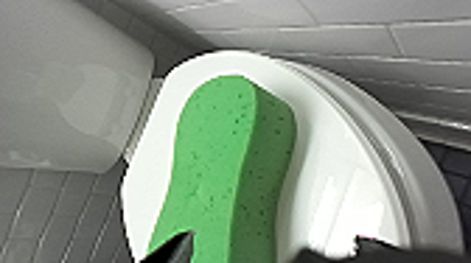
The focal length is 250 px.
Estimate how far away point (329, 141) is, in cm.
21.5
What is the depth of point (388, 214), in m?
0.173
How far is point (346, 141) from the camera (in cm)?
20.5
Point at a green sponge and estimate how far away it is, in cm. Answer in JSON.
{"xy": [234, 144], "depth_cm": 20.7}
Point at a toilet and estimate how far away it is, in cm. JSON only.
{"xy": [365, 188], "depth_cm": 18.6}
